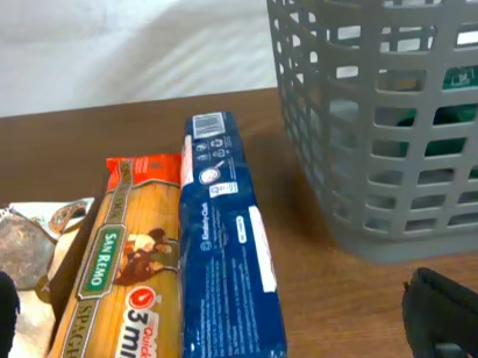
Should you shift left or right to be lined up with the spaghetti packet at (122, 287)?
Answer:
left
How far does the spaghetti packet at (122, 287) lie from the point of view of this shot? Use centimeters.
Answer:
27.5
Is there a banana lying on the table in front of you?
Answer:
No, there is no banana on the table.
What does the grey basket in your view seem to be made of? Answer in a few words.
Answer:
Grey plastic
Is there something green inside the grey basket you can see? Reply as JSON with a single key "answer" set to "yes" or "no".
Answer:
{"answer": "yes"}
